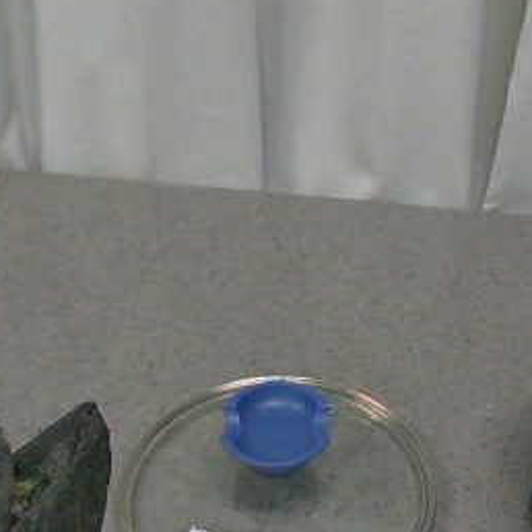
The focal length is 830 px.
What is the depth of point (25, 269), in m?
0.622
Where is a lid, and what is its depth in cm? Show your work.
Pixel: (277, 502)
Edge pixels: (120, 503), (434, 503)
Apparent size = 434 - 120 = 314 px
Real size ≈ 16.7 cm
Distance from the camera = focal length · real size / apparent size = 830 · 16.7 / 314 = 44.1 cm
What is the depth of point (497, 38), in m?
0.656
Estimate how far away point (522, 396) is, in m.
0.533
